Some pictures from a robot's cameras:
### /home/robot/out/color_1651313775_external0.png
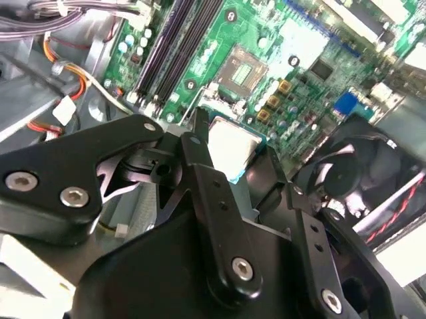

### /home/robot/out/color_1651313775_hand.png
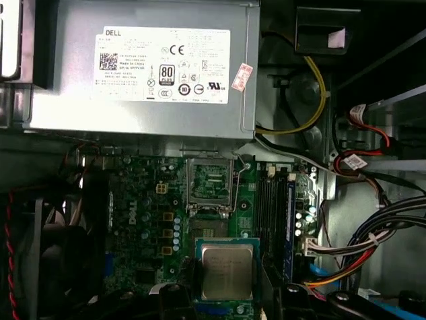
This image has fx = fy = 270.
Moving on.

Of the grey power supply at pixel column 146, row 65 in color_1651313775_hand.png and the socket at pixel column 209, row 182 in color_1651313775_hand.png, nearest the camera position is the grey power supply.
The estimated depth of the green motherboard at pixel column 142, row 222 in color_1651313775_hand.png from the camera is 11.5 in.
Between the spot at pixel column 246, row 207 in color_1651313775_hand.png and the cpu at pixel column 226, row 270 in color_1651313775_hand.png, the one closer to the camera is the cpu at pixel column 226, row 270 in color_1651313775_hand.png.
